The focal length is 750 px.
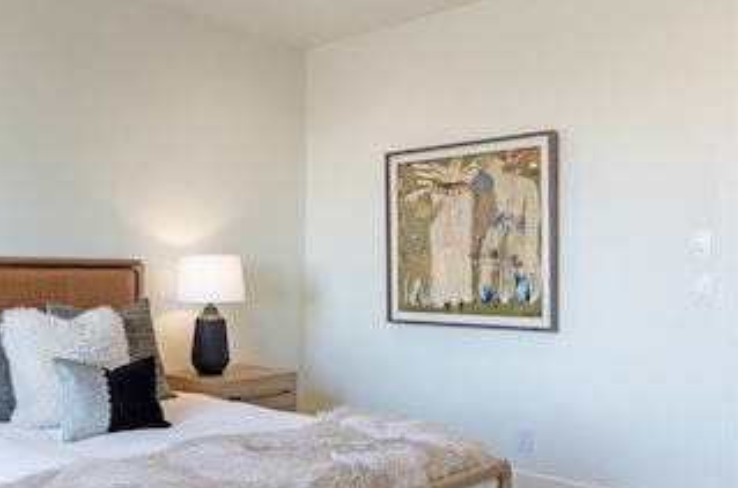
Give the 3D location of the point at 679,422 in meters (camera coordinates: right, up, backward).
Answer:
(1.37, -0.81, -3.59)

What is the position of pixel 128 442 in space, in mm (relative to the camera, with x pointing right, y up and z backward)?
(-825, -683, -2455)

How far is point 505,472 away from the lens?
2.62 m

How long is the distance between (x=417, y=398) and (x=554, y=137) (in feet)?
5.39

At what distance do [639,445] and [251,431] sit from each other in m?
1.98

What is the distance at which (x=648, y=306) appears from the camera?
145 inches

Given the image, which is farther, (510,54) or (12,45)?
(510,54)

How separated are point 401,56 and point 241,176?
1188 mm

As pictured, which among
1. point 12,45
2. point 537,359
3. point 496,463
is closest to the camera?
point 496,463

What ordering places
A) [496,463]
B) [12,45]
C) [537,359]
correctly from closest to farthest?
1. [496,463]
2. [12,45]
3. [537,359]

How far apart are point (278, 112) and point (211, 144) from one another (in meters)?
0.63

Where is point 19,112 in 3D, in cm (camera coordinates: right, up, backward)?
(-167, 63, -341)

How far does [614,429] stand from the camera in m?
3.77

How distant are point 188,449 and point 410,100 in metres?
2.83

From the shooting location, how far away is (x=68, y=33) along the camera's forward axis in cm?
364

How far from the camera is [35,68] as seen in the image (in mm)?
3490

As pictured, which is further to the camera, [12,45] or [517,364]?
[517,364]

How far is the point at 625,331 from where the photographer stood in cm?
375

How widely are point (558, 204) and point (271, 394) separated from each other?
5.83 feet

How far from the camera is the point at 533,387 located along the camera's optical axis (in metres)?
4.03

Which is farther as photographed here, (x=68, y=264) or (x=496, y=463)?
(x=68, y=264)

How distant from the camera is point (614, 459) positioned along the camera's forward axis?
3757mm

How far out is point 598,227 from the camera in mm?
3859
